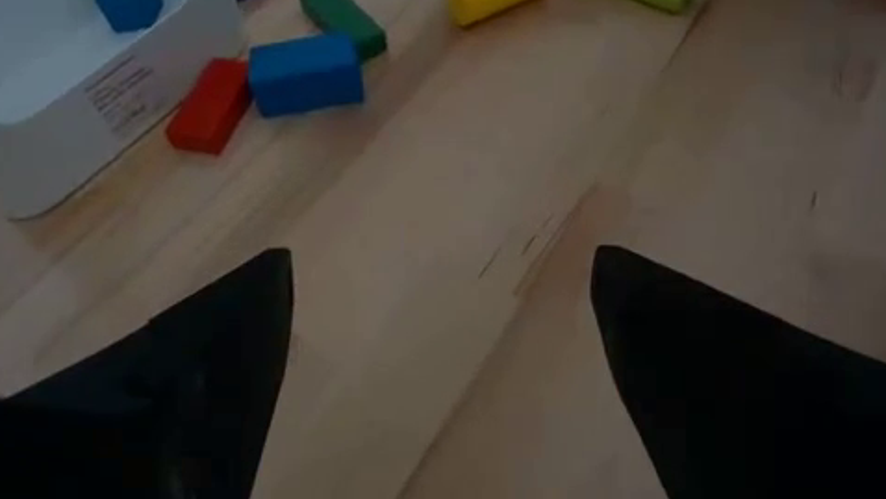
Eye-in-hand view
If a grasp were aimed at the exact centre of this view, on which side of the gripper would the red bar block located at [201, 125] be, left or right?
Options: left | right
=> left
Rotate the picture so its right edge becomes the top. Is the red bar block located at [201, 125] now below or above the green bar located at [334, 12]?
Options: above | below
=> below
